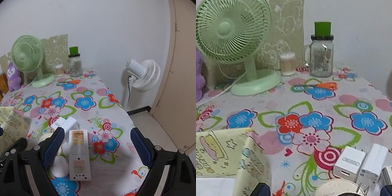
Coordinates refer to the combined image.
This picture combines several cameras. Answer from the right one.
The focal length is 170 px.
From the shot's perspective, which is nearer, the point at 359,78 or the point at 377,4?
the point at 359,78

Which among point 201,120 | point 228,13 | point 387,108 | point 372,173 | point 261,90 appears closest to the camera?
point 372,173

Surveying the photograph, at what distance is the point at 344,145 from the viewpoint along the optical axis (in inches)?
11.22

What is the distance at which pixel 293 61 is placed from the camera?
0.598 metres

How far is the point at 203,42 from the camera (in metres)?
0.396

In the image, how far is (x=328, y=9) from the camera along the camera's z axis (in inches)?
23.54

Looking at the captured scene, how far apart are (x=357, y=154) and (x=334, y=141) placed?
6.7 cm

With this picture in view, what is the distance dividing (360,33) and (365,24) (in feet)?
0.170

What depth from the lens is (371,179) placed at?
18.5 centimetres

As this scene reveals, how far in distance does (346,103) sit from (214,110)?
1.182 ft

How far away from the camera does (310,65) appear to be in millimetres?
572

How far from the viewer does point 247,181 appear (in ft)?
0.468

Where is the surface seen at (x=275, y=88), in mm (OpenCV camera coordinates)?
(-59, -30, 523)

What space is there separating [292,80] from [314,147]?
31.2cm

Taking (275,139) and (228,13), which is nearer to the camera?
(275,139)

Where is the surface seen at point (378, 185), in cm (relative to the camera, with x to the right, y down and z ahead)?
(12.3, 12.6, 20.4)

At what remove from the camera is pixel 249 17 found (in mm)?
368
